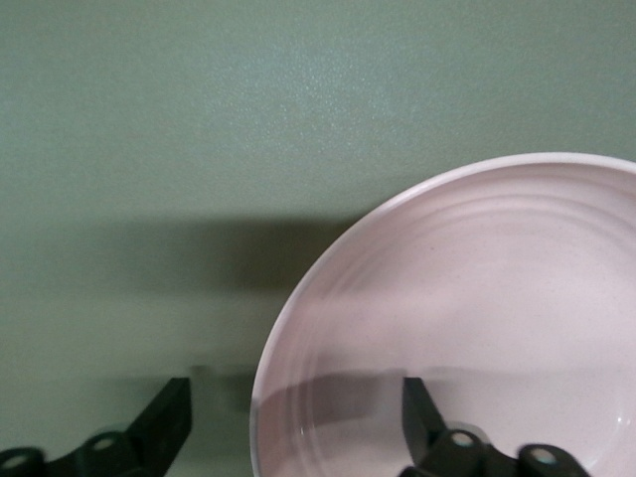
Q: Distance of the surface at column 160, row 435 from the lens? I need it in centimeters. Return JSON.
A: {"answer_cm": 12.4}
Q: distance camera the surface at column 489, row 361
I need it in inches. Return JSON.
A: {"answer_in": 6.1}
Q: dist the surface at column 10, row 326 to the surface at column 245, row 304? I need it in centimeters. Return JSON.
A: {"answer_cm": 9.4}
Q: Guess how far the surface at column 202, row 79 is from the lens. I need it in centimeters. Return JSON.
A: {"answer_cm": 13.8}
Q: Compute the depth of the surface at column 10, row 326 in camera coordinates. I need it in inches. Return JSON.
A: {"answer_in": 6.0}
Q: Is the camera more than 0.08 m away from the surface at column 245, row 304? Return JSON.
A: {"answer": true}
